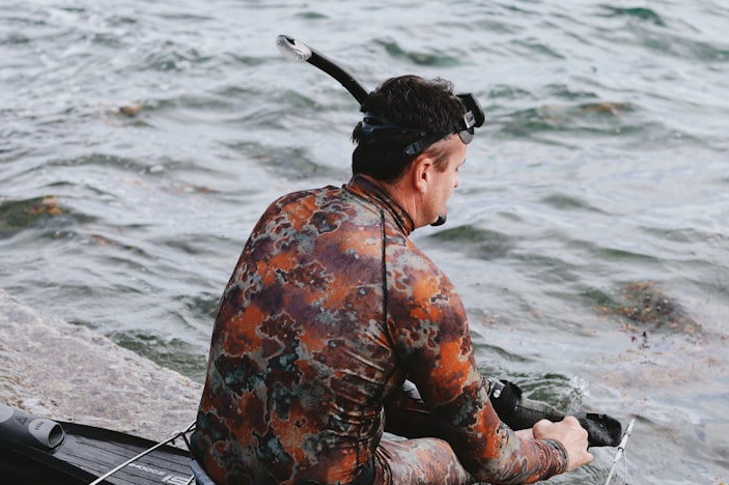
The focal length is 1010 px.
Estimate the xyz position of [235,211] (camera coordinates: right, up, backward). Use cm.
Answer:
(-122, 29, -951)

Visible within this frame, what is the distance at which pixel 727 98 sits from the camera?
43.0 ft

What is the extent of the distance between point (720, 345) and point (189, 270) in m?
4.18

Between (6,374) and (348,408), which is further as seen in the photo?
(6,374)

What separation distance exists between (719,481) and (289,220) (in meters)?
3.62

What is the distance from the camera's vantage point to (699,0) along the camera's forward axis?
57.3 feet

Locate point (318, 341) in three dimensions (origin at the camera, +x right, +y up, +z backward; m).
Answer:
(-0.14, -0.31, -3.16)

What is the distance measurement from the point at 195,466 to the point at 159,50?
11.6 metres

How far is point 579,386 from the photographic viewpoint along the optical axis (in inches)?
263

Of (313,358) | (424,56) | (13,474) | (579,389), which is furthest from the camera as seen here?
(424,56)

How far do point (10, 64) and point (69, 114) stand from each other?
2.41 metres

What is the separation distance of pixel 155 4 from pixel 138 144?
682 cm

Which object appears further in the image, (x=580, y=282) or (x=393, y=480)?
(x=580, y=282)

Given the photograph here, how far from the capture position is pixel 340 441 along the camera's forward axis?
3317 mm

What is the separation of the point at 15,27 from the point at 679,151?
10000 millimetres

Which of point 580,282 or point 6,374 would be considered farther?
point 580,282

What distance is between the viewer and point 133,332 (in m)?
7.16

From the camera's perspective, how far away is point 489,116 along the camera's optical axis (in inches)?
491

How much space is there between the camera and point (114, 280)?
799 cm

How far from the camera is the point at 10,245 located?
8584mm

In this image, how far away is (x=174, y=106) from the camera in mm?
12366

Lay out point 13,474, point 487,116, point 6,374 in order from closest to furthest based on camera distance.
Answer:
point 13,474, point 6,374, point 487,116

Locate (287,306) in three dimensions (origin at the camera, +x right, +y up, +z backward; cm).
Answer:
(-24, -20, -319)
